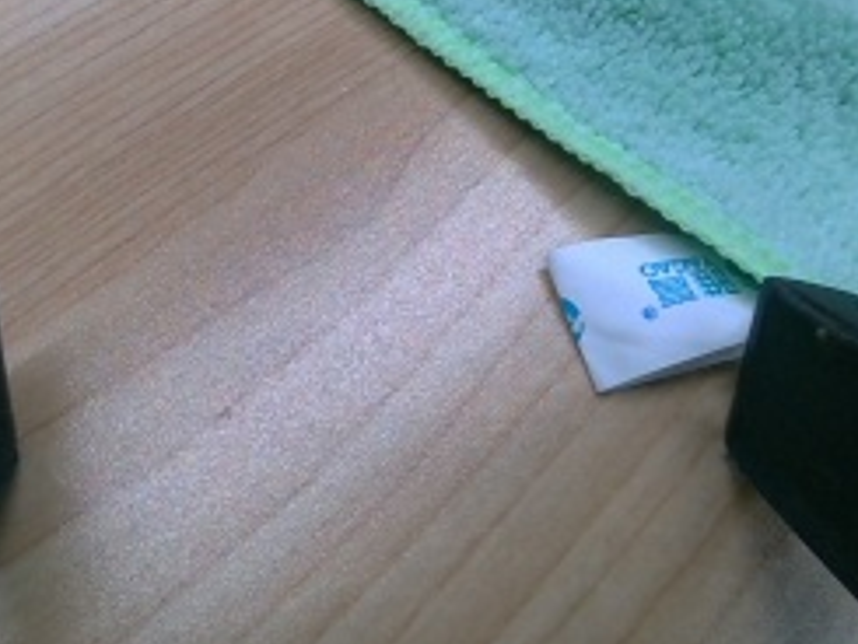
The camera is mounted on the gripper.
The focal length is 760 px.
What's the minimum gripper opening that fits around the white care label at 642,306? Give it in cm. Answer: ~2.4cm
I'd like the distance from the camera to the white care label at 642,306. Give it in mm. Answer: ~103mm
